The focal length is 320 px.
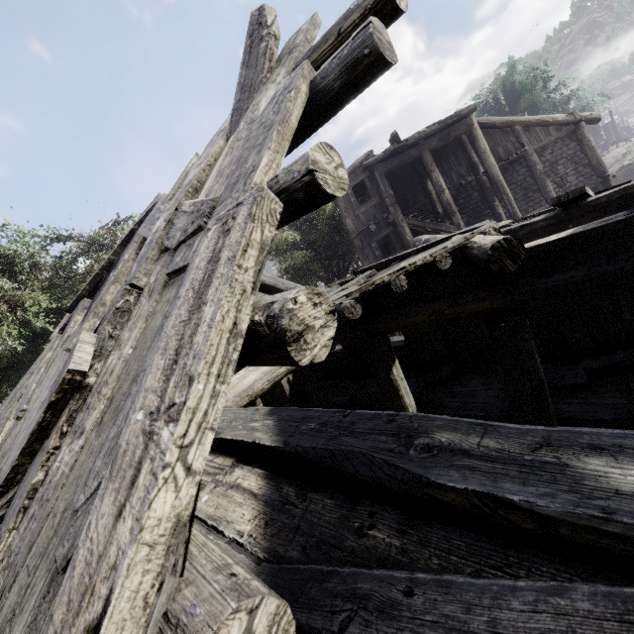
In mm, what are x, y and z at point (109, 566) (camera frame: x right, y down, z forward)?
(-452, 543, 690)

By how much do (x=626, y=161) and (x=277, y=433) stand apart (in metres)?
33.3

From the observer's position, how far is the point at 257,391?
12.8ft

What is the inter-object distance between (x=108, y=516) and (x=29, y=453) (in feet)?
5.59

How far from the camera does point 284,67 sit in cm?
238

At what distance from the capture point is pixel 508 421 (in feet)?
18.9

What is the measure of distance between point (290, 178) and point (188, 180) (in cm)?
180

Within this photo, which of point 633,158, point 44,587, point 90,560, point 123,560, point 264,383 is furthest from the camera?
point 633,158

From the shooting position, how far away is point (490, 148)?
1600 cm

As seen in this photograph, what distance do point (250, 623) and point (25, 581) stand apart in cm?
128

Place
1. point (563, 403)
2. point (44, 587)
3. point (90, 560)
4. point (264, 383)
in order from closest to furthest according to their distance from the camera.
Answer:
point (90, 560) < point (44, 587) < point (264, 383) < point (563, 403)

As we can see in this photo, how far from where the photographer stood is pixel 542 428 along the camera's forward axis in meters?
1.18

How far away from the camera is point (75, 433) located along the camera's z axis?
5.54 ft

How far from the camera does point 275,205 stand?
3.36ft

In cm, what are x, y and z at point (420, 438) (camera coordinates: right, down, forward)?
(45, 53, 138)

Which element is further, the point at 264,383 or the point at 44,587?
the point at 264,383

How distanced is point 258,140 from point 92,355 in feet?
5.29

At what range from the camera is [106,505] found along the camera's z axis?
2.77 ft

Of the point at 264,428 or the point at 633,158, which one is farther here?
the point at 633,158

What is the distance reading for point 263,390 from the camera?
397 cm

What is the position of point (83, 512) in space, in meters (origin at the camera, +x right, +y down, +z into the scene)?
(-0.80, 0.67, 1.09)

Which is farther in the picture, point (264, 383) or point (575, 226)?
point (575, 226)

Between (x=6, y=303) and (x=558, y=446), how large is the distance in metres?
11.9
